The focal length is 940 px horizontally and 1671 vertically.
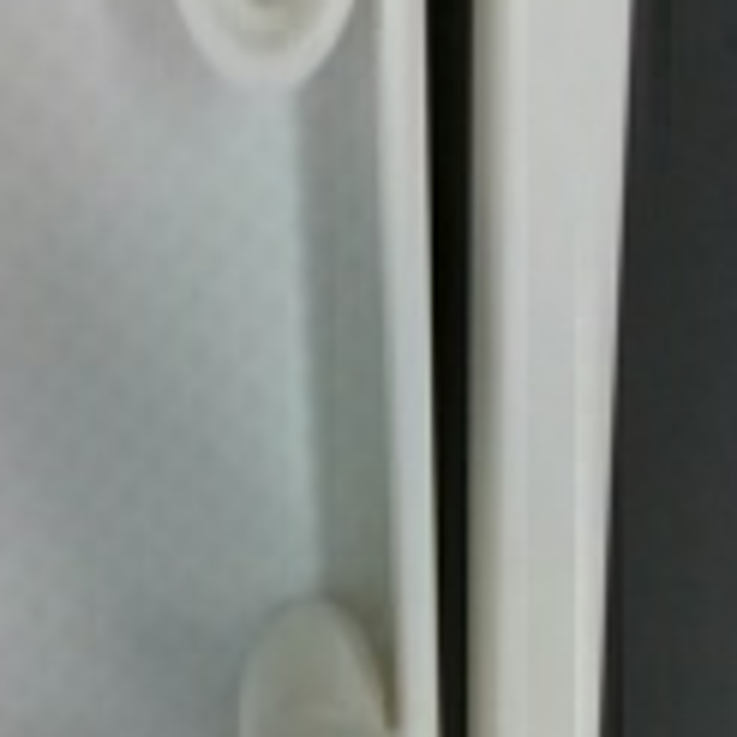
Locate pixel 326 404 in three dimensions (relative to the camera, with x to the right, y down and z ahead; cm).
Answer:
(-0.9, 0.4, 20.0)

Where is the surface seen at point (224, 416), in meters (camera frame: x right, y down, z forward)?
(-0.030, 0.006, 0.198)

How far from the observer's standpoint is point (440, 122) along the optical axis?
0.622ft

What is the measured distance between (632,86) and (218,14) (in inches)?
3.32

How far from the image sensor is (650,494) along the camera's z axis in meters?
0.214

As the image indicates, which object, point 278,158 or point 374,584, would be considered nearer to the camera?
point 278,158

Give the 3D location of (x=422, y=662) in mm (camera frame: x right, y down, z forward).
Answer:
(11, 35, 200)

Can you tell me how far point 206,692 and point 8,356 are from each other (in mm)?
60

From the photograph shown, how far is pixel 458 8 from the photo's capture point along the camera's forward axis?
0.611ft

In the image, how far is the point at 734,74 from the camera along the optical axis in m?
0.196

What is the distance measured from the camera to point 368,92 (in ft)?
0.615

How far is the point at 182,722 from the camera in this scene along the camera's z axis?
0.212m

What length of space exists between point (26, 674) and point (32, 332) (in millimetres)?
46

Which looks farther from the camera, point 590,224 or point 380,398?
point 380,398

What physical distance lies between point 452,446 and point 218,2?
7.4 cm

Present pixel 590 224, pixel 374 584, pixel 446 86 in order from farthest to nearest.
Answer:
pixel 374 584, pixel 446 86, pixel 590 224

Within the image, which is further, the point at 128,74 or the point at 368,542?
the point at 368,542

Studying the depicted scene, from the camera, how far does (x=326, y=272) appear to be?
194mm

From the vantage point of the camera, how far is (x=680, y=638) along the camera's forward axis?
0.222 m

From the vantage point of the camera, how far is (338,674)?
197mm

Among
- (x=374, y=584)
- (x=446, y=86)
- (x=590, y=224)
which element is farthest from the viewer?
(x=374, y=584)

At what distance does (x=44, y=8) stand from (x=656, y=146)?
12.1cm

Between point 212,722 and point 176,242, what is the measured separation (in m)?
0.064
